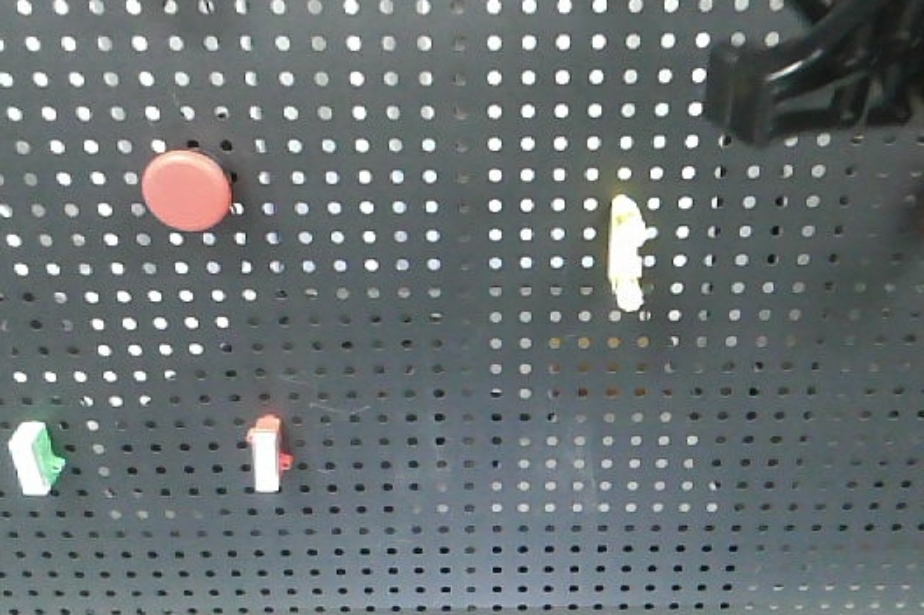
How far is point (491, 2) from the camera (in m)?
0.383
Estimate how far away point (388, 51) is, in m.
0.392
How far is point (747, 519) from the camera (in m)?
0.515
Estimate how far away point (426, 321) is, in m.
0.455
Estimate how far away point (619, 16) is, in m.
0.387
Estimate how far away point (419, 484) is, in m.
0.500
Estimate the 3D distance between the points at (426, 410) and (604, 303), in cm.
11.6
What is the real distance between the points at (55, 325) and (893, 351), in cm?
44.6
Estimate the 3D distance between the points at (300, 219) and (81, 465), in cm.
20.2
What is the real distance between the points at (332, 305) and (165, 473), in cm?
14.9
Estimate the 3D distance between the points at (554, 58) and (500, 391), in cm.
18.1
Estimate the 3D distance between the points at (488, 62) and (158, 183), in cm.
16.0
